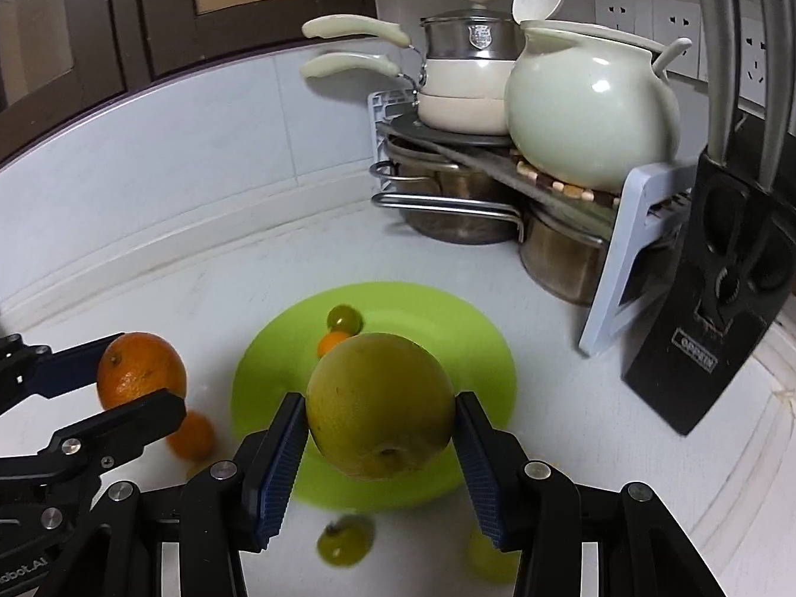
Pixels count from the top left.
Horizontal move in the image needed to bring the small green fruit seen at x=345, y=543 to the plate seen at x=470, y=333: right.
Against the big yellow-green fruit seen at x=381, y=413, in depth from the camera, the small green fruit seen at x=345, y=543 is farther.
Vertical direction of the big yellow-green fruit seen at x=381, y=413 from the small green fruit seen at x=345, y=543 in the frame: up
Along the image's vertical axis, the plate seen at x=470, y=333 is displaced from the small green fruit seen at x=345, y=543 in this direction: up.
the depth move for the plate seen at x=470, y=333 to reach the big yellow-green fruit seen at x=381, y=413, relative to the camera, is closer
